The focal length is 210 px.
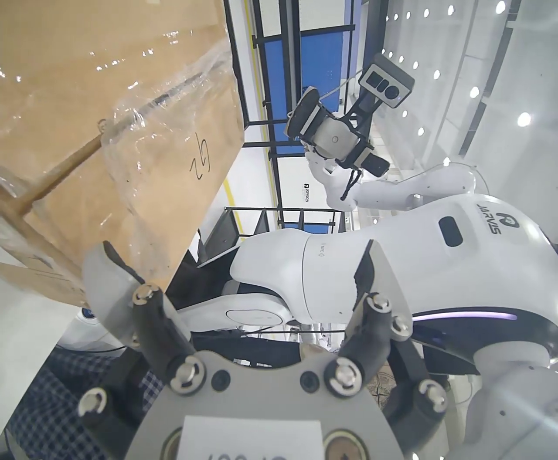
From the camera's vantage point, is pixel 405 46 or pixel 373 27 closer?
pixel 373 27

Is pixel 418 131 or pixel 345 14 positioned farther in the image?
pixel 418 131

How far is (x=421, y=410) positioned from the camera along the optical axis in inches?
2.28

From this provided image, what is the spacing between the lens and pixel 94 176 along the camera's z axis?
109 millimetres

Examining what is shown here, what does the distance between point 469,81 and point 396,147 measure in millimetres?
1807

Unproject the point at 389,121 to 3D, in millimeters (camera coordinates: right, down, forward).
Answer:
(2995, -2753, 4952)

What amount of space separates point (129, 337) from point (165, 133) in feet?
0.49

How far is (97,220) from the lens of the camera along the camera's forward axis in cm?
11.3

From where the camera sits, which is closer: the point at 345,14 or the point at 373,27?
the point at 373,27

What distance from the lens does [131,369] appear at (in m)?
0.07

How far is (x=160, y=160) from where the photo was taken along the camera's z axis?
0.16m

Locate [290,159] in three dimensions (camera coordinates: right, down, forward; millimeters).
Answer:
(376, -1198, 3343)

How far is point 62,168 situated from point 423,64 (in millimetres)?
5891

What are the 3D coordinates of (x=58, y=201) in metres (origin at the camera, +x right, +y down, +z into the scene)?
(-0.097, -0.015, 0.091)

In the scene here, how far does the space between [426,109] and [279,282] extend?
5426 millimetres

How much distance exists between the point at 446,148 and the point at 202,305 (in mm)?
5366

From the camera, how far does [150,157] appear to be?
0.491 feet

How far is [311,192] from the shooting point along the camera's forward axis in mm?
3666

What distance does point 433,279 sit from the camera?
1.030 ft

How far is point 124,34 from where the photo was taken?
4.57 inches

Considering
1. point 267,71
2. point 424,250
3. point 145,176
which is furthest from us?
point 267,71

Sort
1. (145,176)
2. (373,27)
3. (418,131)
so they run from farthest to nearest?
(418,131) > (373,27) > (145,176)

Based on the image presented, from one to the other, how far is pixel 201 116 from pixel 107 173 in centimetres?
13.4
